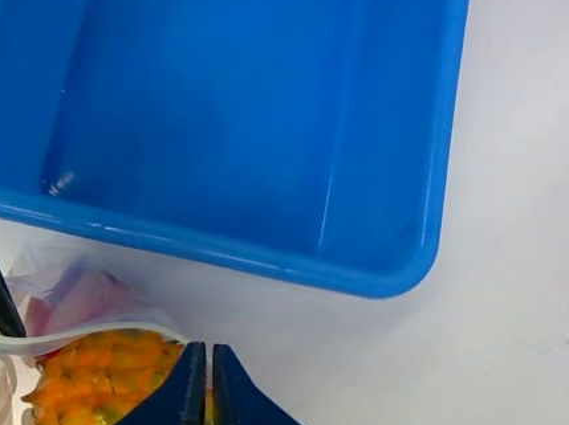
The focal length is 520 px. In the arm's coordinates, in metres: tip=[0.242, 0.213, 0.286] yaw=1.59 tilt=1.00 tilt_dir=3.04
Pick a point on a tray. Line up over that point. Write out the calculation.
Tray: at (222, 109)
Spot straight below the gripper: (149, 352)
Gap right in the picture ≈ 0.059 m
Gap up in the picture ≈ 0.206 m
Picture right, in the arm's axes = (cos(yaw), sin(yaw)) = (cos(1.59), sin(1.59)) = (-0.019, 1.000)
Picture up, in the arm's axes = (-sin(yaw), cos(yaw)) = (-1.000, -0.019)
Move = gap right × picture right + gap up × picture up = 0.059 × (-0.019, 1.000) + 0.206 × (-1.000, -0.019) = (-0.207, 0.055) m
Target = tip + move = (0.242, 0.213) + (-0.207, 0.055) = (0.035, 0.268) m
Length of the move = √((-0.207)² + 0.055²) = 0.214 m
Lined up before moving (within 0.02 m)? 0.214 ≥ 0.02, so no
